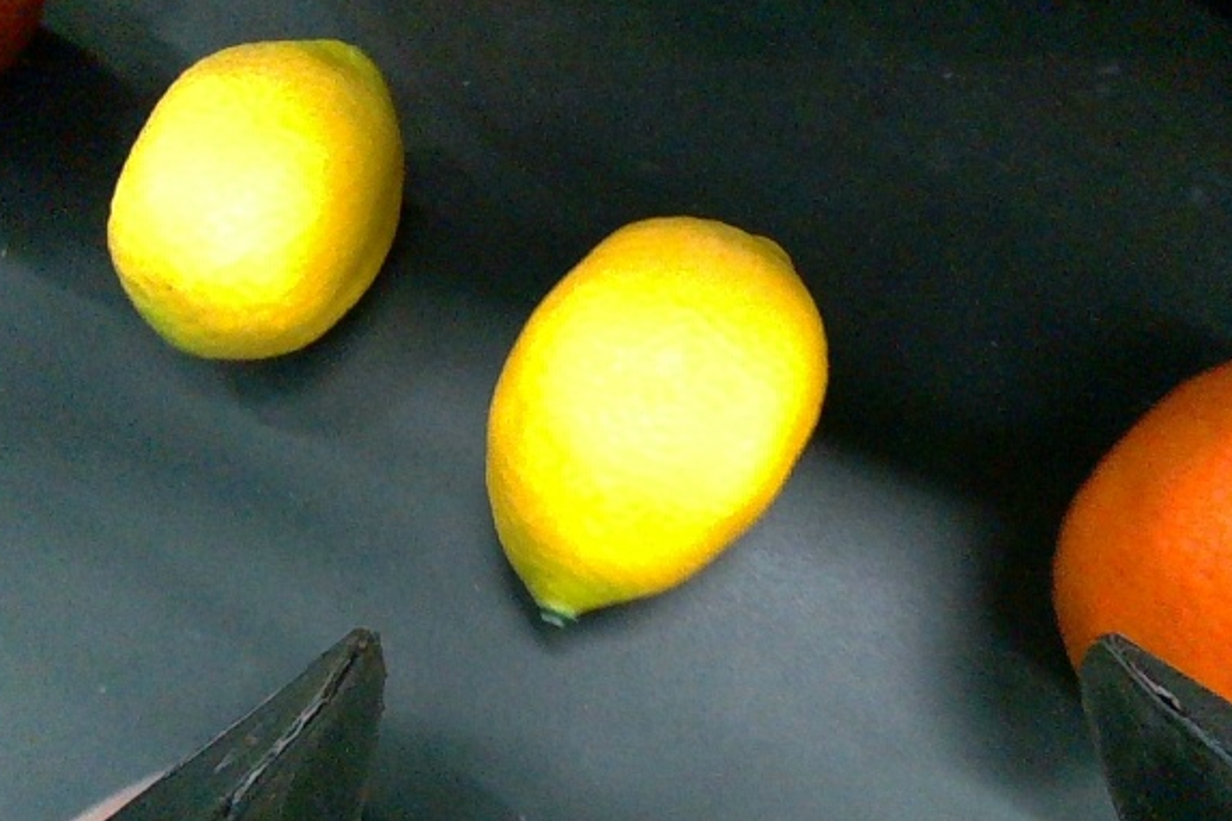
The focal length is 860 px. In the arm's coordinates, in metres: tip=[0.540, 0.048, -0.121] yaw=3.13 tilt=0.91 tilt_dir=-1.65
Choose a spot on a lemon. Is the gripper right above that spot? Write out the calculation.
Lemon: at (656, 407)
Going straight down, the gripper lands at: (642, 736)
Gap right in the picture ≈ -0.005 m
Gap up in the picture ≈ 0.050 m
Picture right, in the arm's axes = (cos(yaw), sin(yaw)) = (cos(3.13), sin(3.13)) = (-1.000, 0.012)
Picture up, in the arm's axes = (-sin(yaw), cos(yaw)) = (-0.012, -1.000)
Move = gap right * picture right + gap up * picture up = -0.005 * (-1.000, 0.012) + 0.050 * (-0.012, -1.000) = (0.004, -0.050) m
Goal = tip + move = (0.540, 0.048) + (0.004, -0.050) = (0.544, -0.002) m
Distance to move = sqrt(0.004^2 + (-0.050)^2) = 0.050 m
Lined up (within 0.02 m)? 0.050 >= 0.02, so no
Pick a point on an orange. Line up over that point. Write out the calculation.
Orange: at (1215, 551)
Going straight down, the gripper lands at: (642, 736)
Gap right in the picture ≈ 0.084 m
Gap up in the picture ≈ 0.023 m
Picture right, in the arm's axes = (cos(yaw), sin(yaw)) = (cos(3.13), sin(3.13)) = (-1.000, 0.012)
Picture up, in the arm's axes = (-sin(yaw), cos(yaw)) = (-0.012, -1.000)
Move = gap right * picture right + gap up * picture up = 0.084 * (-1.000, 0.012) + 0.023 * (-0.012, -1.000) = (-0.084, -0.022) m
Goal = tip + move = (0.540, 0.048) + (-0.084, -0.022) = (0.456, 0.026) m
Distance to move = sqrt((-0.084)^2 + (-0.022)^2) = 0.087 m
Lined up before the move (within 0.02 m)? 0.087 >= 0.02, so no
